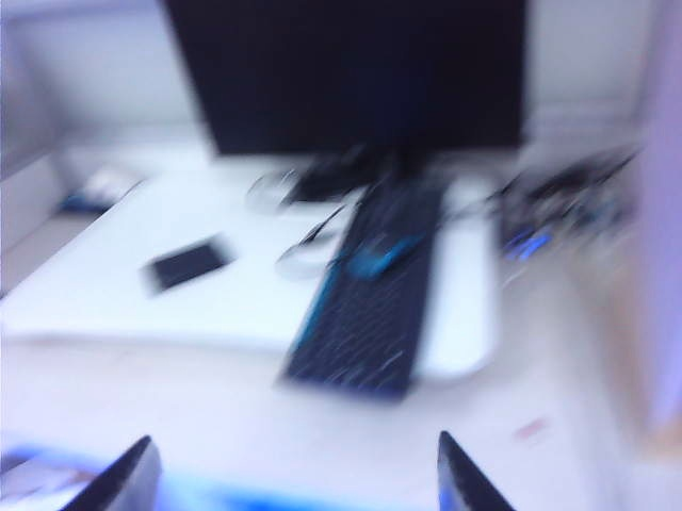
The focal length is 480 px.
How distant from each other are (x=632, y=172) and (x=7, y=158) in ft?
3.803

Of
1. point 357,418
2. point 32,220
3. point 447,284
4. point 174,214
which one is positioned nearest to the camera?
point 357,418

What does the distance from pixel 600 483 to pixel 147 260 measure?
0.686 meters

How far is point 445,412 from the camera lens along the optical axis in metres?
0.544

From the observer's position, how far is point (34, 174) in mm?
1025

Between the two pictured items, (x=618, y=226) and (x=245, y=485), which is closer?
(x=245, y=485)

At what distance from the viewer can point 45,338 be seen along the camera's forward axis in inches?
29.72

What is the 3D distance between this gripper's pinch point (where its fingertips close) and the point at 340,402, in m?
0.500

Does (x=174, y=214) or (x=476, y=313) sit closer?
(x=476, y=313)

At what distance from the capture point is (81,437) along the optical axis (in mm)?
591

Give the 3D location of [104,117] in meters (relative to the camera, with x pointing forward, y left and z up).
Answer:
(1.021, 0.507, 0.286)

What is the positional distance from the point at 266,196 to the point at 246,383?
1.341ft

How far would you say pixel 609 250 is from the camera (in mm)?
665

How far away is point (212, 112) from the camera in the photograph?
830mm

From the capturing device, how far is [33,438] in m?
0.599

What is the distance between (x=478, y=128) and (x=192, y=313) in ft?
1.602

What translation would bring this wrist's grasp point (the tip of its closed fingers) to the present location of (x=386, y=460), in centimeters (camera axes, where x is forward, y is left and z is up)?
(41.2, -5.0, -17.9)

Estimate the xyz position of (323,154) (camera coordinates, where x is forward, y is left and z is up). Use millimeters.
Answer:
(816, 40, 167)

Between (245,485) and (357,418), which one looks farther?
(357,418)

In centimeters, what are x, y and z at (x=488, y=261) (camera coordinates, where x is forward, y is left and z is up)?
(65.8, -19.2, -1.0)

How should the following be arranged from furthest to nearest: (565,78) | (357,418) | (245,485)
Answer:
(565,78) → (357,418) → (245,485)

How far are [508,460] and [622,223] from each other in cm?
39.6

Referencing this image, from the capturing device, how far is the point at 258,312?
648 mm

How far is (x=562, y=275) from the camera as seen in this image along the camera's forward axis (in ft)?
2.316

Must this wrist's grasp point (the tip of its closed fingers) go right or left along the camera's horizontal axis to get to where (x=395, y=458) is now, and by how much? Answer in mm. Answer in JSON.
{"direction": "right", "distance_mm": 60}

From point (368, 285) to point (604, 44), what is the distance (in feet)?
1.709

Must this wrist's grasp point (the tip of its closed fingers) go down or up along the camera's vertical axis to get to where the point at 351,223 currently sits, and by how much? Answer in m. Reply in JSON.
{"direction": "up", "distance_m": 0.085}
